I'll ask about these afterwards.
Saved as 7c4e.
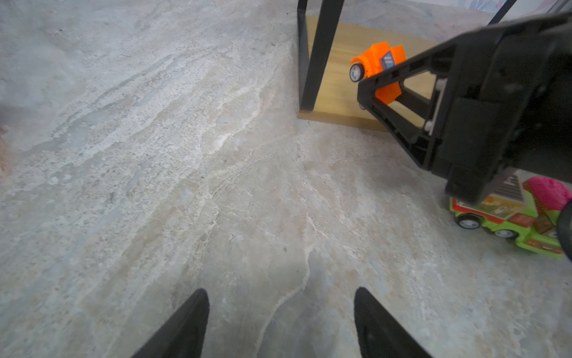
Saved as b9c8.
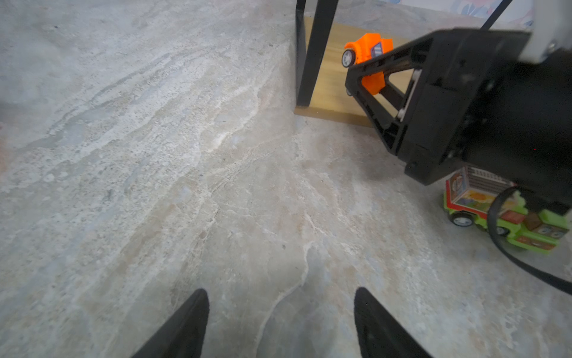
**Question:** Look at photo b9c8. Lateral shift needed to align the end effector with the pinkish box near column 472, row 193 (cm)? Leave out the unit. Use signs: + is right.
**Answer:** 13.5

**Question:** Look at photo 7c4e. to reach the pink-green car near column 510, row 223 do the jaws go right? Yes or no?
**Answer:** yes

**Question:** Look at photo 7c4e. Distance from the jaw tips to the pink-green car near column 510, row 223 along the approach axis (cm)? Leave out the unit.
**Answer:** 4.8

